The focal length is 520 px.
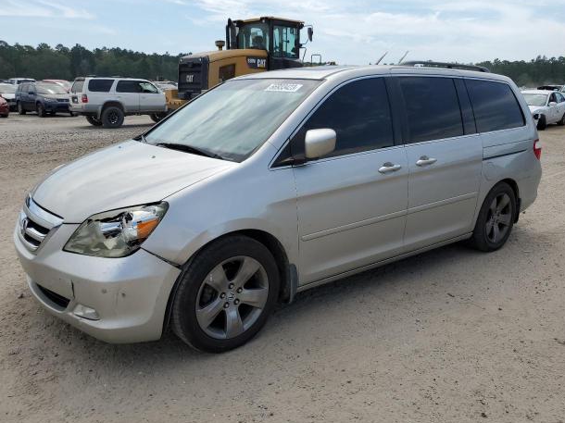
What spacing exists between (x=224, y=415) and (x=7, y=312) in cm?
203

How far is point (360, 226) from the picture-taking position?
3886 millimetres

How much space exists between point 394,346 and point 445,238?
162 cm

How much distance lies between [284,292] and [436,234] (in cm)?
170

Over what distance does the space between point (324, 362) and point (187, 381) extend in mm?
847

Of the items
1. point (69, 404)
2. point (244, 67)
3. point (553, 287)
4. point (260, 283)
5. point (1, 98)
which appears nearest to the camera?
point (69, 404)

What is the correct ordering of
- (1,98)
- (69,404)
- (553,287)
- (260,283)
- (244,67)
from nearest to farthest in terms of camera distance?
(69,404)
(260,283)
(553,287)
(244,67)
(1,98)

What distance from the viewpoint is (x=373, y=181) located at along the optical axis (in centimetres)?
390

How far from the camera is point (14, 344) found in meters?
3.35

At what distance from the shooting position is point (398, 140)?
415cm

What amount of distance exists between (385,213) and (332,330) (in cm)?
102

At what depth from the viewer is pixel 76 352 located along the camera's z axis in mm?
3292

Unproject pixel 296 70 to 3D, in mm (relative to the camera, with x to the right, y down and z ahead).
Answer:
(120, -1177, 4335)

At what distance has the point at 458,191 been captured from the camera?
4.64m

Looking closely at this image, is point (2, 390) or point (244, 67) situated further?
point (244, 67)

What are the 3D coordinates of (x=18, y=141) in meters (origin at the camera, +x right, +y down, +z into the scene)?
(-7.18, -1.92, 14.13)

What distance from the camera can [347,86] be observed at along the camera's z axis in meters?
3.93

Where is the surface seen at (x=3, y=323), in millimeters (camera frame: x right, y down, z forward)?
(-1953, 784, 3619)

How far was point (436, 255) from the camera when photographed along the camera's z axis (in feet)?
17.1

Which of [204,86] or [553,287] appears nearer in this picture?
[553,287]

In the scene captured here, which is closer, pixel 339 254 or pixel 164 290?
pixel 164 290

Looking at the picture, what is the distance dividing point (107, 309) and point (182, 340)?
0.60m

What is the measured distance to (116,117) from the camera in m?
19.5
